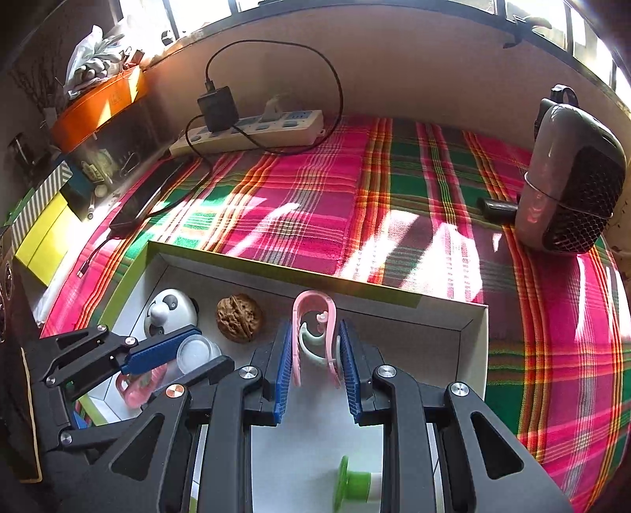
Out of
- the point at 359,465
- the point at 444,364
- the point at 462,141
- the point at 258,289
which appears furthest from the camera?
the point at 462,141

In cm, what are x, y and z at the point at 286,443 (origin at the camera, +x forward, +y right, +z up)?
(10.6, -1.5, -9.7)

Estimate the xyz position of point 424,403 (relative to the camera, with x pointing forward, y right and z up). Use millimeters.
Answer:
(64, 36, -45)

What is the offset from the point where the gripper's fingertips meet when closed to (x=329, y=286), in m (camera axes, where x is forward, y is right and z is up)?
(0.000, 0.008, 0.025)

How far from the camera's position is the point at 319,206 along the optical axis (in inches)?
8.24

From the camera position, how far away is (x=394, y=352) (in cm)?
12.8

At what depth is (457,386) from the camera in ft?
0.210

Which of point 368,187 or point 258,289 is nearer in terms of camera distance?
point 258,289

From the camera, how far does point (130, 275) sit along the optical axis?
0.154 metres

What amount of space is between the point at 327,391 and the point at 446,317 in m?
0.077

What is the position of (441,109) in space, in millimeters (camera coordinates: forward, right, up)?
(280, 197, 239)

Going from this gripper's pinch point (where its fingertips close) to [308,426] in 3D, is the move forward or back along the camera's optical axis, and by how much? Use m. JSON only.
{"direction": "back", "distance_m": 0.018}

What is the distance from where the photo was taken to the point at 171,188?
0.282 m

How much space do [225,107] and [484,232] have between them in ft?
1.202

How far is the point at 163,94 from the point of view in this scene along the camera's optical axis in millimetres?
349

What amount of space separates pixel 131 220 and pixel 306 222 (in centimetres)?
22.0

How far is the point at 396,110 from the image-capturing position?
31.0 centimetres

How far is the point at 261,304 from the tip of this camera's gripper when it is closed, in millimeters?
47

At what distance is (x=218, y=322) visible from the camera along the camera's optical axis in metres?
0.130

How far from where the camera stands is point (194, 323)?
0.151m

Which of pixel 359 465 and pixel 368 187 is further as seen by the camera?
pixel 368 187

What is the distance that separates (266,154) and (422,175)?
0.620 feet

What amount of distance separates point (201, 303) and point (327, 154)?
210 mm

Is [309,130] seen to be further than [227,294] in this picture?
Yes

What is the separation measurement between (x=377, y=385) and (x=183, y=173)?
0.360 m

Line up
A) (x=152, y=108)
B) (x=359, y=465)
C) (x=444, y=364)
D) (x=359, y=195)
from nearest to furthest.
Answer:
(x=359, y=465), (x=444, y=364), (x=359, y=195), (x=152, y=108)

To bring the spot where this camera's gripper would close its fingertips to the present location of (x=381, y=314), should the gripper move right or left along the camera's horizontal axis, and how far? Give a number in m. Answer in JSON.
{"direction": "right", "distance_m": 0.038}
